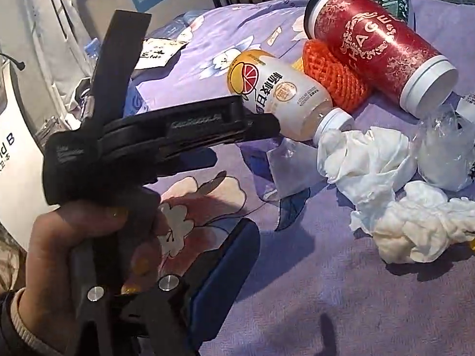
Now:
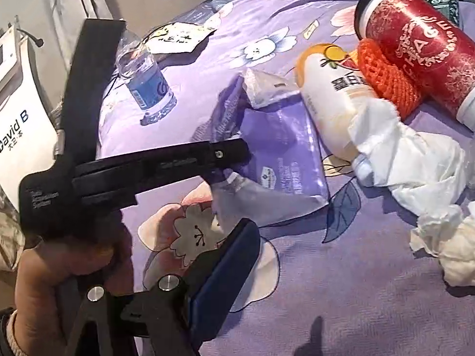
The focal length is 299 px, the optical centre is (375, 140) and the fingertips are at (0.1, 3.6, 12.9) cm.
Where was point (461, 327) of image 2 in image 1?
[399, 303]
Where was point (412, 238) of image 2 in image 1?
[352, 220]
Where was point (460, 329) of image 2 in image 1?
[398, 305]
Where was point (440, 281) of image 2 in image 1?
[378, 259]
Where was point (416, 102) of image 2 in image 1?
[363, 95]
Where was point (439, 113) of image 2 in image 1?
[386, 103]
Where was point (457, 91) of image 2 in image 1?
[397, 80]
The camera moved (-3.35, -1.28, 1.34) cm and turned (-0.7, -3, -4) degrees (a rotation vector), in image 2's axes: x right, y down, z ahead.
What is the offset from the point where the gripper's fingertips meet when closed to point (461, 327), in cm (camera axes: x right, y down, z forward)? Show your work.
In image 1: (399, 303)
Lens distortion: too large to triangulate
Depth ~ 14.3 cm
Right of the camera ~ 5.0 cm
Down from the camera ~ 10.8 cm
From the fingertips = (right, down, depth) - fingertips = (5.0, 10.8, 14.3) - (0.1, 3.6, 12.9) = (4.9, 7.2, 1.4) cm
Would closing now pinch that exact spot? no
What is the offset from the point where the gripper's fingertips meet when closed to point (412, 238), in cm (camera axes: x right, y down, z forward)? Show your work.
In image 1: (352, 220)
Lens distortion: small
With the camera's turn undone = (352, 220) rotated by (0.7, 3, 4) degrees = (362, 215)
Parallax in x = 362 - 412 = -50 px
Pixels from centre = 362 - 375 = -13 px
Depth = (focal length * move right - pixels from centre * move ahead) / parallax = (299 * (-3.35) - (-13) * 1.34) / (-50) = (-1001.65 - (-17.42)) / (-50) = -984.23 / (-50) = 19.7 cm
Right of the camera ~ 2.6 cm
Down from the camera ~ 6.7 cm
From the fingertips = (right, down, depth) - fingertips = (2.6, 6.7, 19.7) - (0.1, 3.6, 12.9) = (2.5, 3.1, 6.8) cm
Would closing now pinch that exact spot? no
